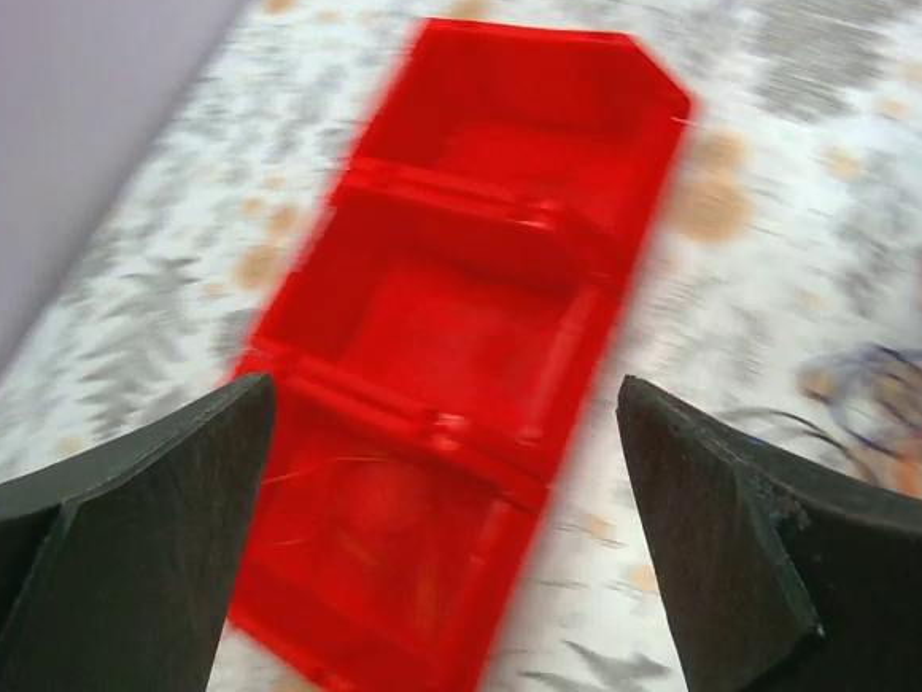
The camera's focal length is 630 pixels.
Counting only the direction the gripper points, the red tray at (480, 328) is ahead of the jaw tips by 16 cm.
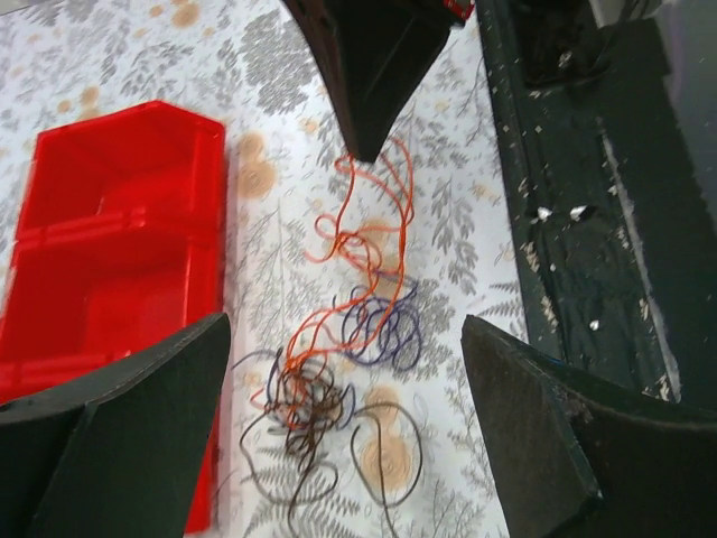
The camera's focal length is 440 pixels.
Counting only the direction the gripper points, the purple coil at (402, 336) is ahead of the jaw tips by 11 cm.
